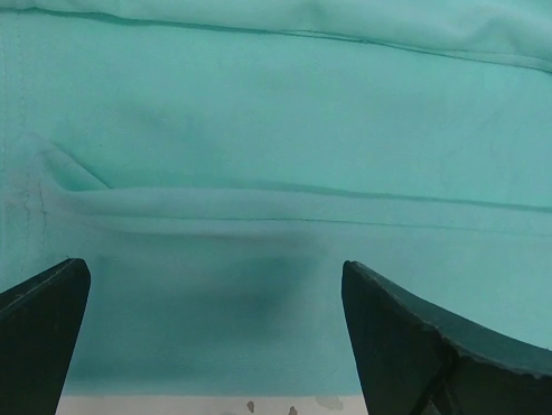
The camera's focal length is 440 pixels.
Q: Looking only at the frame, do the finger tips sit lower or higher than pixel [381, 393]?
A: The finger tips are higher in the frame.
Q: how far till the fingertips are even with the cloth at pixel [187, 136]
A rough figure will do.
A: Still 6 centimeters.
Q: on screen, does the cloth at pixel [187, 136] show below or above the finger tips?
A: The cloth at pixel [187, 136] appears above the finger tips in the image.
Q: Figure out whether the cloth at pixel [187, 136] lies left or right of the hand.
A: Left, judging by the image.
